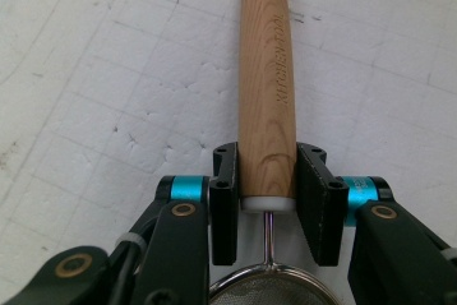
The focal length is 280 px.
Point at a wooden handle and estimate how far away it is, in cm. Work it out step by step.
Pixel: (267, 135)
Edges: (240, 98), (294, 98)
Apparent span = 294 - 240 = 54 px
Physical span ≈ 1.8 cm
Distance = focal length * physical span / apparent span = 280 * 1.8 / 54 = 9.3 cm
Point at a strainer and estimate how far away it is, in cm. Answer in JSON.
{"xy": [284, 289], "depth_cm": 9.0}
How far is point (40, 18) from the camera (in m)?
0.13
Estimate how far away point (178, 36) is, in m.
0.13
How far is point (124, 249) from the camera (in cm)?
6.1
